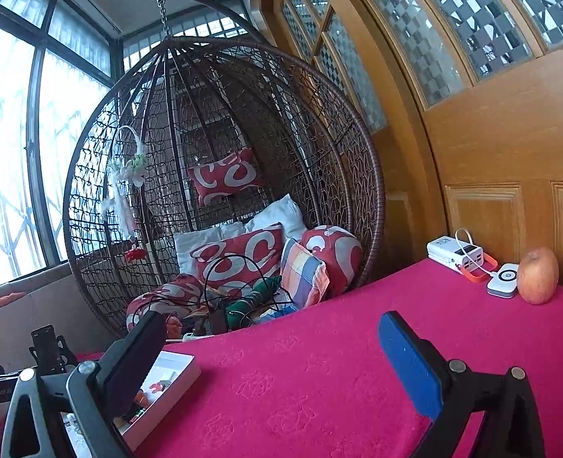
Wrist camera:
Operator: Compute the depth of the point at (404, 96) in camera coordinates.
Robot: 51.9 cm
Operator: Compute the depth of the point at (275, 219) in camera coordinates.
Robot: 105.1 cm
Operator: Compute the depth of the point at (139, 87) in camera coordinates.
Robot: 69.5 cm
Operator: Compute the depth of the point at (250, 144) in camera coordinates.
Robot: 106.4 cm
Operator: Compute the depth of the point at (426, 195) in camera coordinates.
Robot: 57.1 cm
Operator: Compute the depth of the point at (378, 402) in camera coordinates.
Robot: 23.5 cm
